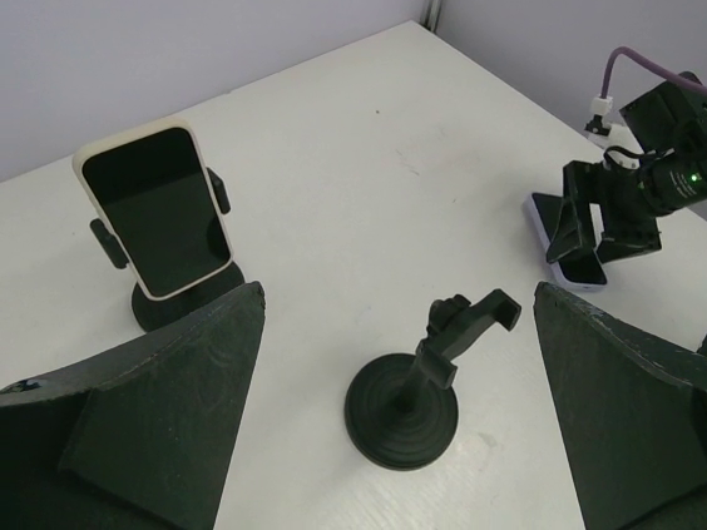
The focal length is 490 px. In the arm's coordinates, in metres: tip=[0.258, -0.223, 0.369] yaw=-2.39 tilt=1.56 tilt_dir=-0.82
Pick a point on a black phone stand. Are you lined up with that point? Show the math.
Black phone stand: at (154, 313)
Where the gripper would land if lowered vertically: (335, 510)
Offset right in the picture ≈ -0.197 m
Offset up in the picture ≈ 0.165 m
Picture right, in the arm's axes = (cos(yaw), sin(yaw)) = (cos(-2.39), sin(-2.39)) = (-0.731, -0.683)
Picture up, in the arm's axes = (-sin(yaw), cos(yaw)) = (0.683, -0.731)
Move = offset right × picture right + offset up × picture up = -0.197 × (-0.731, -0.683) + 0.165 × (0.683, -0.731) = (0.257, 0.014) m
New position = tip + move = (0.258, -0.223) + (0.257, 0.014) = (0.515, -0.209) m
Distance to move = √(0.257² + 0.014²) = 0.257 m
Lined up (within 0.02 m)? 0.257 ≥ 0.02, so no
